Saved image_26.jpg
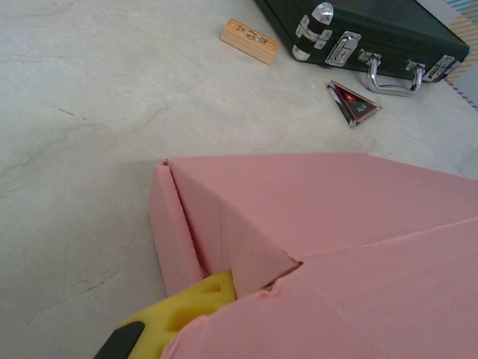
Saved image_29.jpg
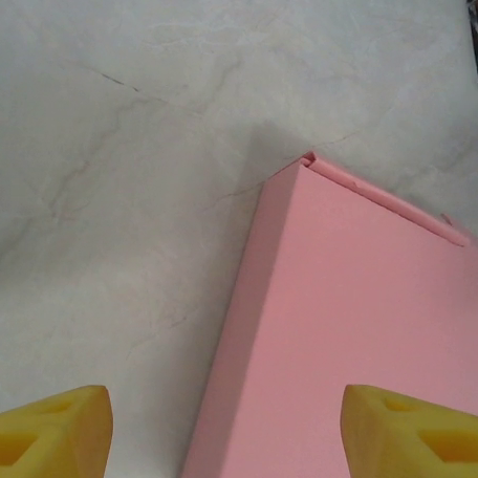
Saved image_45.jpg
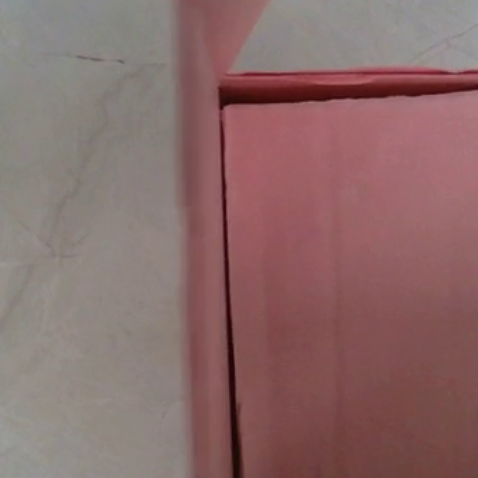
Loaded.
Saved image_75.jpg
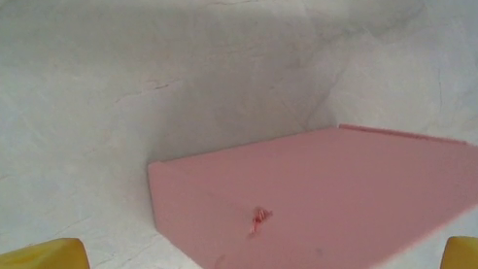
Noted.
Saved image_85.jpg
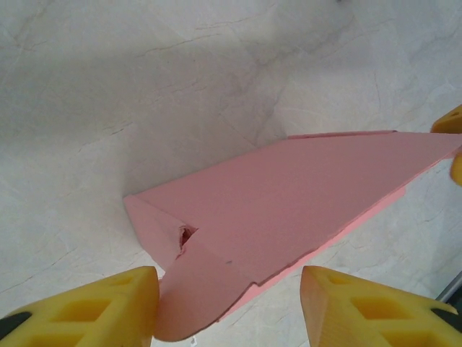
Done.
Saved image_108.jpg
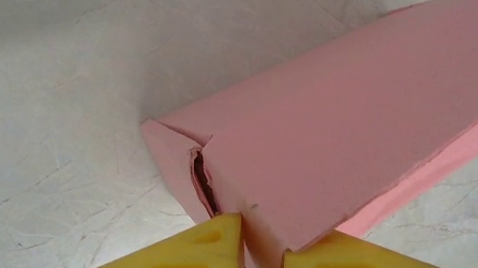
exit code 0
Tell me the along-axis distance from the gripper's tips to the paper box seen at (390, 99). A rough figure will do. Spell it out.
Twenty-six millimetres
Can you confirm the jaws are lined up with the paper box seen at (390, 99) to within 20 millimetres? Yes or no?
No
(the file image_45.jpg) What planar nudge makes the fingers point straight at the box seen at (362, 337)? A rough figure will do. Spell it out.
Eighteen millimetres to the right; twenty-eight millimetres up
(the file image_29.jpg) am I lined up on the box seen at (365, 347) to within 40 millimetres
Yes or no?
No
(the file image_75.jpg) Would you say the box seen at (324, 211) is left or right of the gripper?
Right
